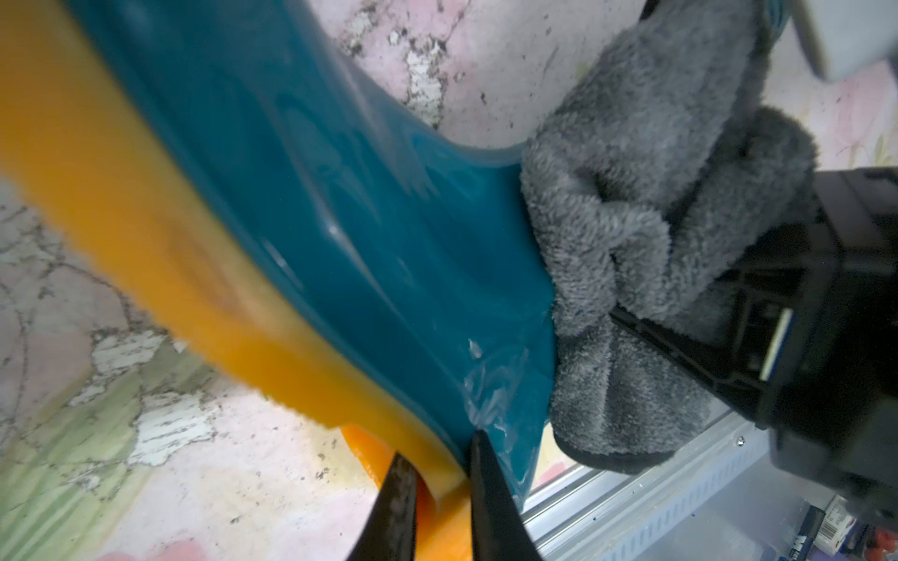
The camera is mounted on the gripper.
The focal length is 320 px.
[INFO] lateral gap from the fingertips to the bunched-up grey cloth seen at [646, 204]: 2.7in to the right
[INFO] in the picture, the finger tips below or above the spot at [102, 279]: below
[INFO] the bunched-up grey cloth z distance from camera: 4.3in
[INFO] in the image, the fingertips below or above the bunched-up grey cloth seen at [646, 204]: below
